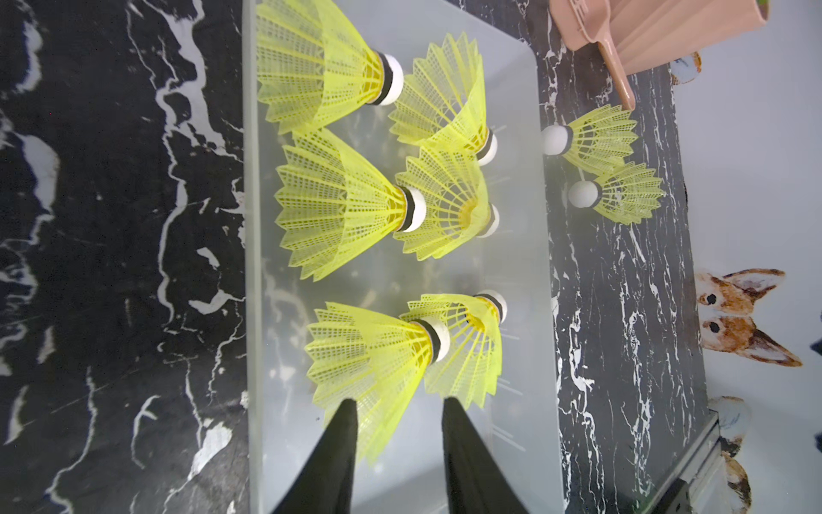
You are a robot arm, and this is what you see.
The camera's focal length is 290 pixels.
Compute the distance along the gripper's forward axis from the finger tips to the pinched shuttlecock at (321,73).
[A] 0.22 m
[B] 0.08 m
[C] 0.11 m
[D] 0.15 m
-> B
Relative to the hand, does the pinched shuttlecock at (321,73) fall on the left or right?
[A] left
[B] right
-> A
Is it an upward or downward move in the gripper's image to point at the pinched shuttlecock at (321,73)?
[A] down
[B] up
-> B
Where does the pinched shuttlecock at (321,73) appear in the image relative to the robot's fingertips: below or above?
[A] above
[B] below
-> A
